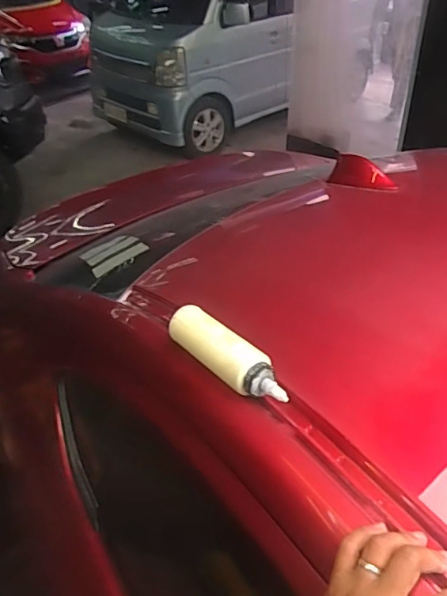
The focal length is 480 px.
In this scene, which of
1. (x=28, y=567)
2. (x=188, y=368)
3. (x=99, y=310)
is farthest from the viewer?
(x=28, y=567)

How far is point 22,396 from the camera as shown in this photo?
172.6cm

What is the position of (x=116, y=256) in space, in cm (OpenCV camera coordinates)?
(-23.0, -9.0, 106.0)

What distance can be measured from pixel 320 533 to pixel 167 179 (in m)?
1.97

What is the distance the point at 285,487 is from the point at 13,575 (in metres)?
1.89

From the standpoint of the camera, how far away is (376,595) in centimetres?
38.6

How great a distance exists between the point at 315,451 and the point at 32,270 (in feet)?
3.66

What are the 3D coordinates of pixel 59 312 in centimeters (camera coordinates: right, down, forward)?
(-48.2, 4.1, 146.4)

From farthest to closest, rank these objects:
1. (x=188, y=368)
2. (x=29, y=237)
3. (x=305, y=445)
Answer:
(x=29, y=237) > (x=188, y=368) > (x=305, y=445)

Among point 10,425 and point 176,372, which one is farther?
point 10,425

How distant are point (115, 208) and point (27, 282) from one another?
796 mm

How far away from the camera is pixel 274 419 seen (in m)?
0.57

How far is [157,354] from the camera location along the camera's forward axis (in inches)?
27.88

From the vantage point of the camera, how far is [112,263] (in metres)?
1.05

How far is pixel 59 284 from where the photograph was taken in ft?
4.54

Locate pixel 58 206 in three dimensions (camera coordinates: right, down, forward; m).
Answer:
(-0.653, -0.363, 1.958)

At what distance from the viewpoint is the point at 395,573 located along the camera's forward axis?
39.2 centimetres

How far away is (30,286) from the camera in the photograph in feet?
4.49

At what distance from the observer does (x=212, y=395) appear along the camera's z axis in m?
0.62

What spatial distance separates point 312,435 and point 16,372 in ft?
4.58

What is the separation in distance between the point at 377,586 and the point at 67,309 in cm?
122.4

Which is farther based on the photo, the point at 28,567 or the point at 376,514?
the point at 28,567
